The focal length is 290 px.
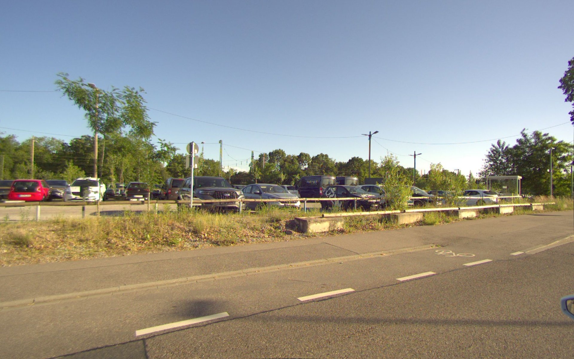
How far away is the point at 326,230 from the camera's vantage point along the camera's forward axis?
31.2 feet

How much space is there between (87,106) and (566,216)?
19748 mm

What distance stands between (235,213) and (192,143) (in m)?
2.74

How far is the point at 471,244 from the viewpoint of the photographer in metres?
8.01

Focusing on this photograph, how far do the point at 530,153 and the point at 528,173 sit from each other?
3356 mm

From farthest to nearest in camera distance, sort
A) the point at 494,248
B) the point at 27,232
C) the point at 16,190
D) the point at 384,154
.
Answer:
the point at 16,190
the point at 384,154
the point at 494,248
the point at 27,232

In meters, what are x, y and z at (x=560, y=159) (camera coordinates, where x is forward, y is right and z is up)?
(29.19, 26.94, 2.12)

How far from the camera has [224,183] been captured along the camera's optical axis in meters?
12.4

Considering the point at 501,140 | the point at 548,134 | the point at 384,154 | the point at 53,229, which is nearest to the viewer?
the point at 53,229

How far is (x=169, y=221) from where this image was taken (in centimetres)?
822

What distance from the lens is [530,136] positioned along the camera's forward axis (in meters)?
28.3

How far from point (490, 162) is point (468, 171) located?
43.0 meters

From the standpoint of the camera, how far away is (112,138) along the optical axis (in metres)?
8.07

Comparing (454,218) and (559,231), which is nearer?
(559,231)

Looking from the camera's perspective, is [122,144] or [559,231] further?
[559,231]

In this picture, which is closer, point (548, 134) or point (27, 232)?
point (27, 232)

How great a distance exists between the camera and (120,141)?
830 centimetres

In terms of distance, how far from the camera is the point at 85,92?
8.13 m

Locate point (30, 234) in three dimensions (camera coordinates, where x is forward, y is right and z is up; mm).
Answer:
(6334, -5558, -1086)

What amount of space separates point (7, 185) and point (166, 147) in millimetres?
20058

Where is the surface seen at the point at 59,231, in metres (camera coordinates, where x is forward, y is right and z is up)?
(6.82, -5.32, -1.11)

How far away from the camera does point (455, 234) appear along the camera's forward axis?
30.4ft

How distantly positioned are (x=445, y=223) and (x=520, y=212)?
7654 mm
